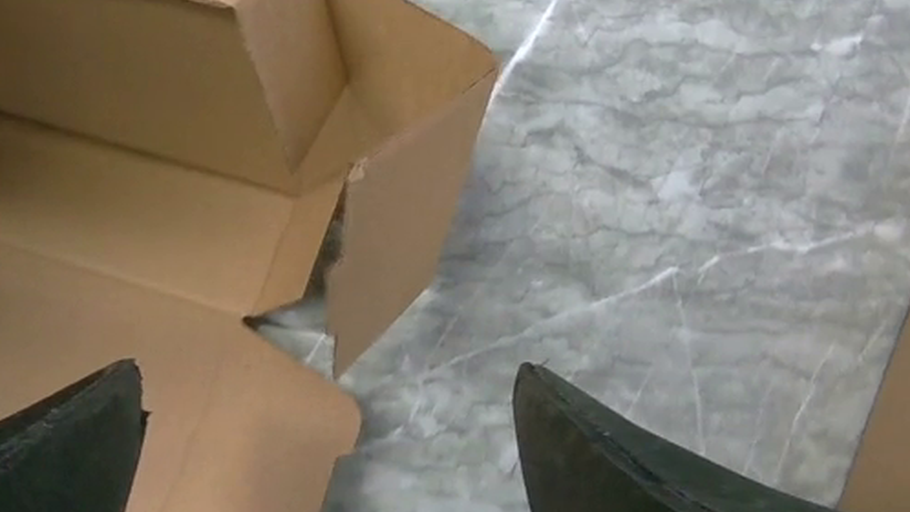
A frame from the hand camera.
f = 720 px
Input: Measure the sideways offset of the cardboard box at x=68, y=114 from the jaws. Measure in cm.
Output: 9.1 cm to the left
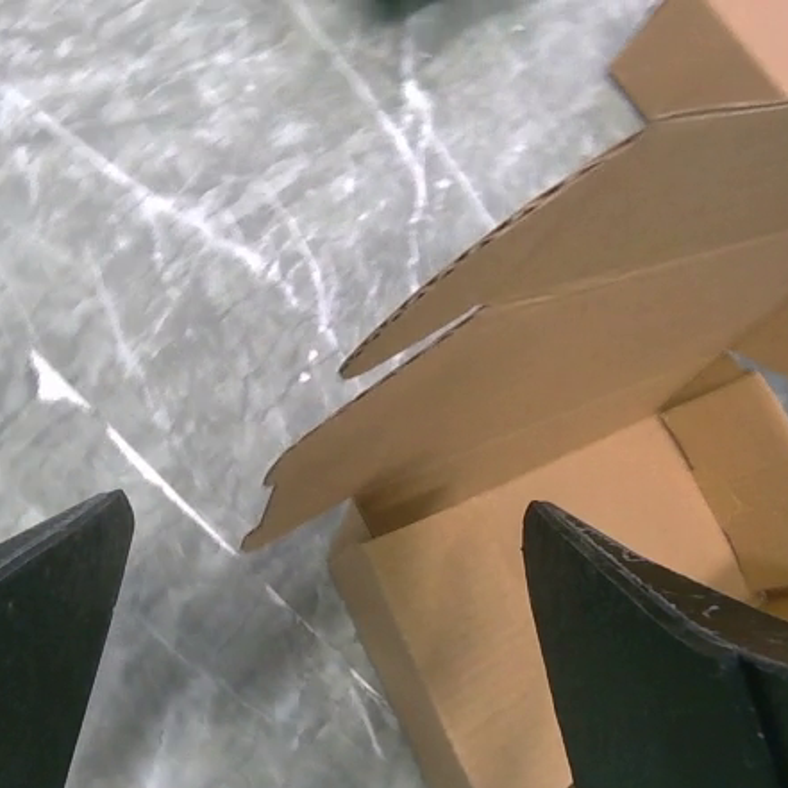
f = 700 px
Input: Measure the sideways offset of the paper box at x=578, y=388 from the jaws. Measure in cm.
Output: 7.7 cm to the right
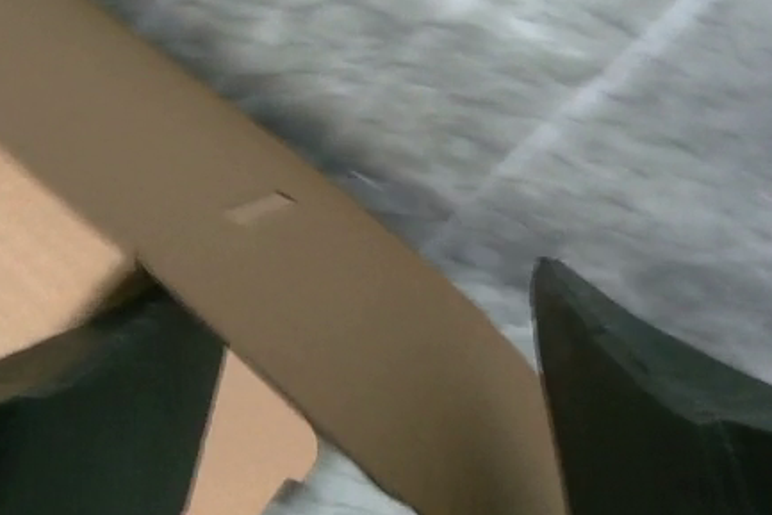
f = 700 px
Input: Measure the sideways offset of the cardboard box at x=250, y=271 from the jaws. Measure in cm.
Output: 2.2 cm to the left
